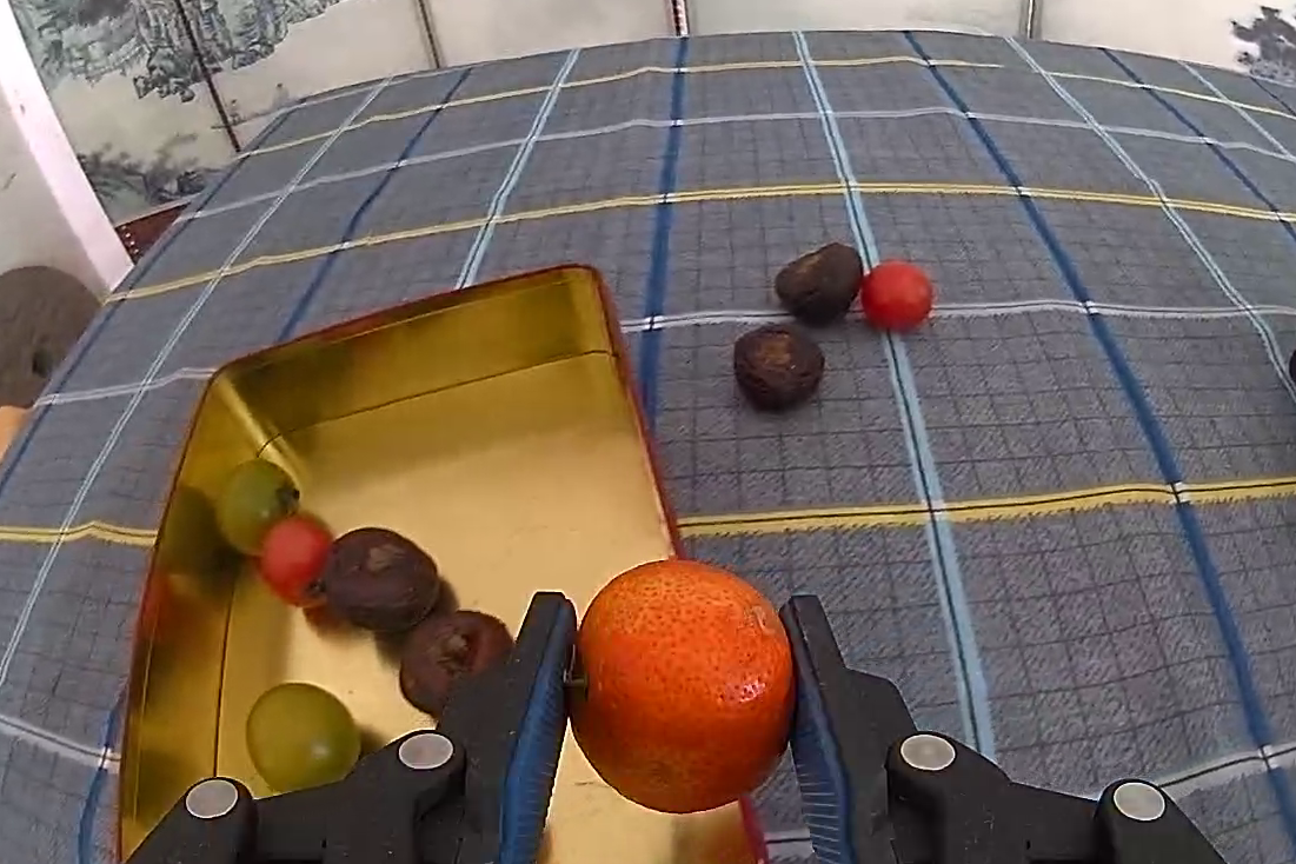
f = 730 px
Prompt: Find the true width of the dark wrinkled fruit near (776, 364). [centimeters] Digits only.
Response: 3.4

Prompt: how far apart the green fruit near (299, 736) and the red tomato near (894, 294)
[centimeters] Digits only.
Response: 26.9

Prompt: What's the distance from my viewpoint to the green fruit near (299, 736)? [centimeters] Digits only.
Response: 17.4

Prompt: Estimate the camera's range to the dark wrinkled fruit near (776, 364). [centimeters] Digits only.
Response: 26.7

